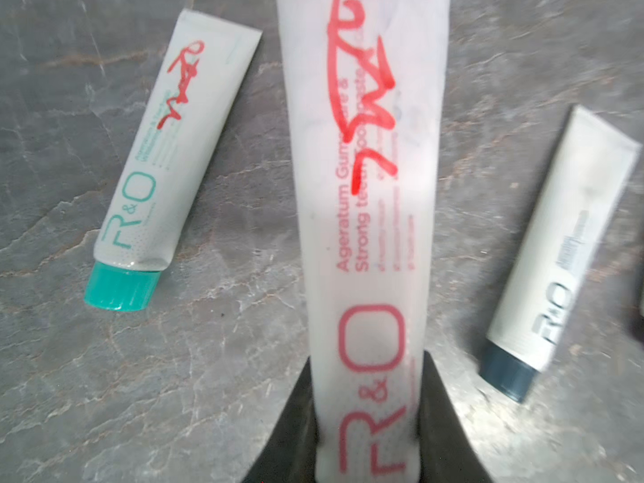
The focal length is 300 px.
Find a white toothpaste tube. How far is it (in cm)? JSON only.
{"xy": [213, 45], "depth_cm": 17.1}
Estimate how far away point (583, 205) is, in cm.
17.7
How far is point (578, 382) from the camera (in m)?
0.188
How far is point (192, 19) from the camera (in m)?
0.175
